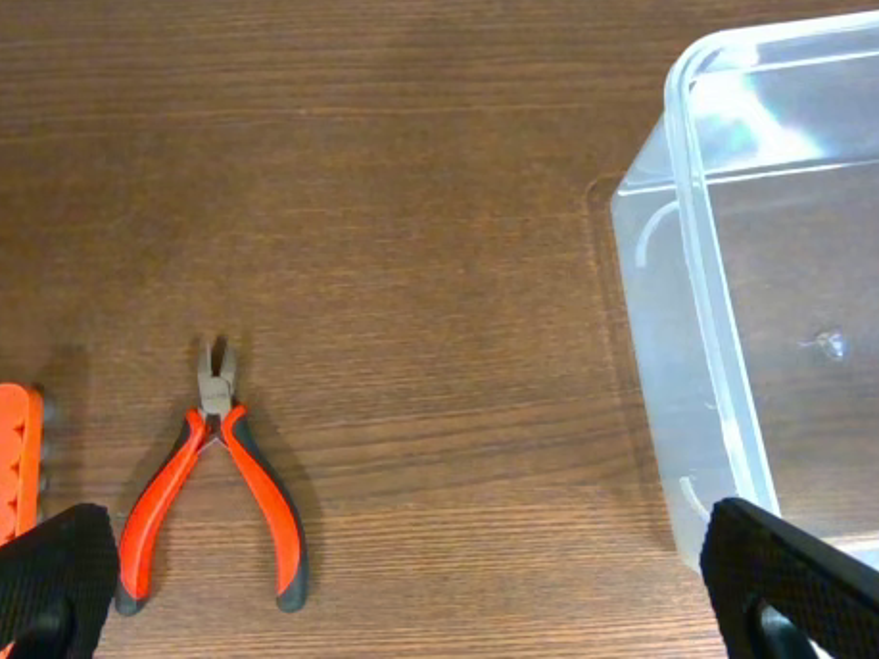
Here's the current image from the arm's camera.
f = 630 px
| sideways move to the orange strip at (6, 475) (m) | left: 0.158 |
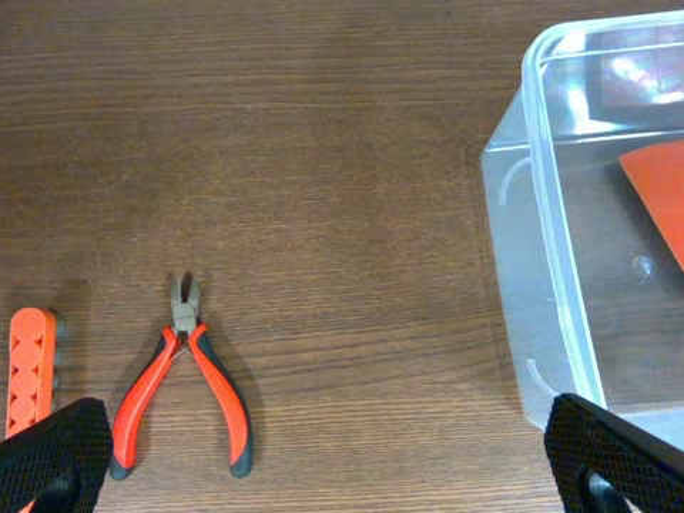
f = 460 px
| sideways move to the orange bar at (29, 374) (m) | left: 0.157 |
